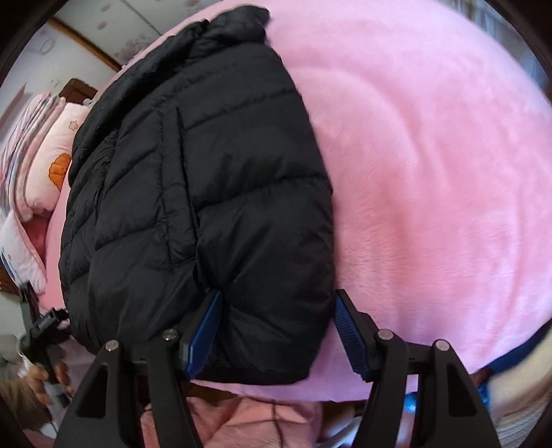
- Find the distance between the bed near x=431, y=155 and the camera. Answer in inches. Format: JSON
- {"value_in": 4.2}
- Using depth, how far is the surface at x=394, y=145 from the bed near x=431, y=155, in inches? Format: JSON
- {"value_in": 1.1}
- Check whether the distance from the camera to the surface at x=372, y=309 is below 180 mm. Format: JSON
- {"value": true}
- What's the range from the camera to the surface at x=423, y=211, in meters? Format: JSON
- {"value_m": 0.103}
